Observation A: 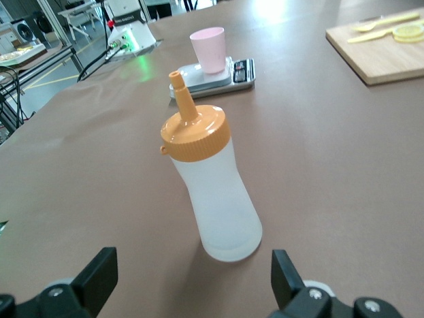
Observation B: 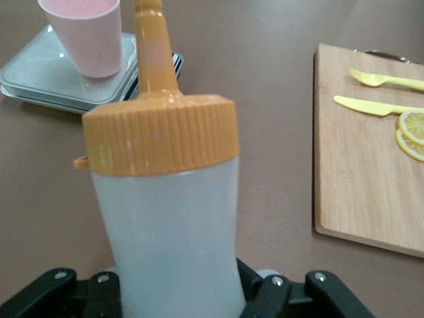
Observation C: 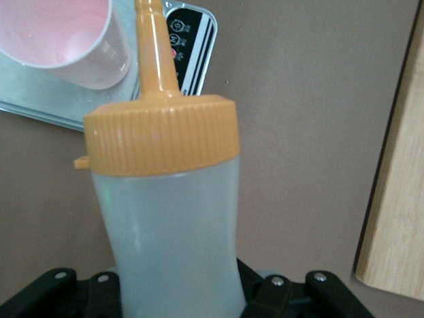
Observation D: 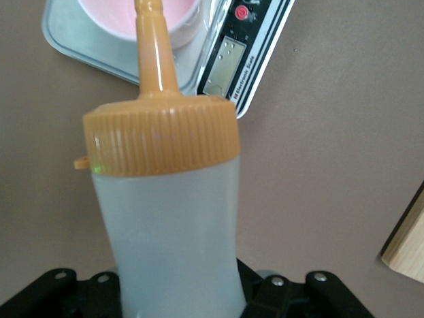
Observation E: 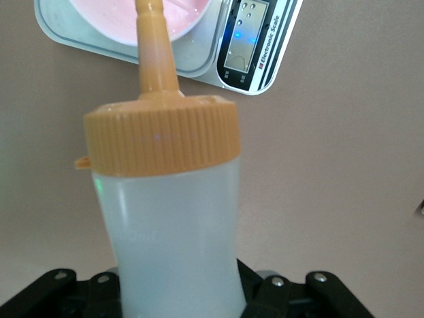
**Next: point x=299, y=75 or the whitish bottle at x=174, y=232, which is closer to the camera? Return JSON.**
{"value": "whitish bottle at x=174, y=232"}

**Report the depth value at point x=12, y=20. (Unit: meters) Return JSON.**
{"value_m": 0.248}

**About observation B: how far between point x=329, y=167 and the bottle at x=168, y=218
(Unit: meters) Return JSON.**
{"value_m": 0.277}

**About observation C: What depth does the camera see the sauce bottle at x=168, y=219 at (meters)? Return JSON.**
{"value_m": 0.074}

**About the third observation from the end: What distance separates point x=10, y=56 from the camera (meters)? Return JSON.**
{"value_m": 0.153}

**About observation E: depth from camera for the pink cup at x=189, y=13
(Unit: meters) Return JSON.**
{"value_m": 0.189}

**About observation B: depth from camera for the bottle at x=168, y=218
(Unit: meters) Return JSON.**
{"value_m": 0.075}

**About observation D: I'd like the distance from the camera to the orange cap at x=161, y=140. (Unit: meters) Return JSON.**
{"value_m": 0.070}

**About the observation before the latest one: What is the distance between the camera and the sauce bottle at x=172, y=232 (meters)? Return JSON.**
{"value_m": 0.081}

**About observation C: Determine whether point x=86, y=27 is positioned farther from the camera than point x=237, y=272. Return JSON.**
{"value": true}

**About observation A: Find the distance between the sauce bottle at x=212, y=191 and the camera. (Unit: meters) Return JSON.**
{"value_m": 0.216}

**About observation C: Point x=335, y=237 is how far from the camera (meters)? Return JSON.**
{"value_m": 0.274}

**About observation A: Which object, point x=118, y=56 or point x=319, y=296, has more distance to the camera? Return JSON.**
{"value": "point x=118, y=56"}

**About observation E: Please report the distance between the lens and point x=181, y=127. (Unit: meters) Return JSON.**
{"value_m": 0.068}

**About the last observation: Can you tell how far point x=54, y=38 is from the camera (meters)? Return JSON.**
{"value_m": 0.216}

